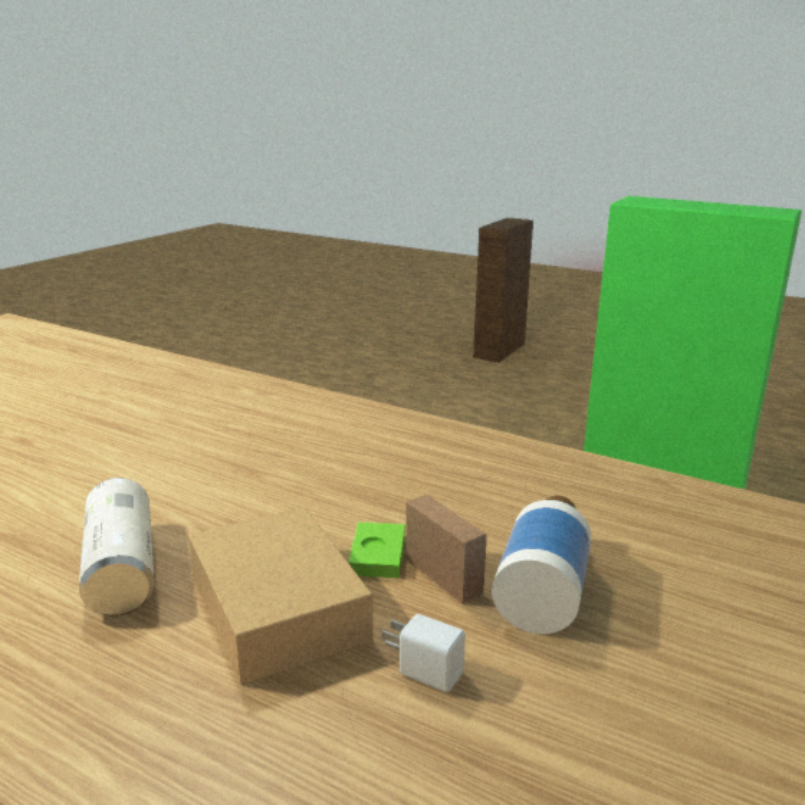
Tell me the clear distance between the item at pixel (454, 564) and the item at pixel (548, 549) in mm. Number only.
12
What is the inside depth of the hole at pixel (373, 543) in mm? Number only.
4
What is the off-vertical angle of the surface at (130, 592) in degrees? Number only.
0
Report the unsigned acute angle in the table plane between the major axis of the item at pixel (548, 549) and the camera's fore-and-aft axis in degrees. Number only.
18
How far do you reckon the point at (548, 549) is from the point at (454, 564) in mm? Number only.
77
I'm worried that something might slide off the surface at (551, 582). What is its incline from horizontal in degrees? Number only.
90
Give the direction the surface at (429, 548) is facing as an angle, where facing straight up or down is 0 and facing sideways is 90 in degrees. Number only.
90
